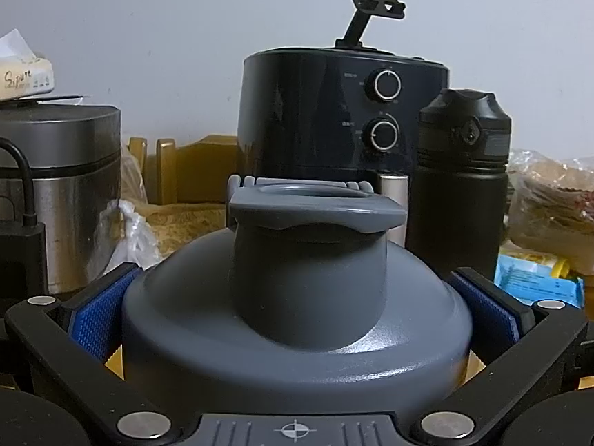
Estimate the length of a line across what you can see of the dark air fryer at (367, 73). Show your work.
Real size ≈ 25.4 cm
Edge pixels: (247, 58), (446, 84)
Size in pixels = √((446 - 247)² + (84 - 58)²) = 201 px
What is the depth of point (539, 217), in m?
0.643
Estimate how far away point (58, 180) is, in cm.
44.3
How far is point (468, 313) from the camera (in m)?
0.112
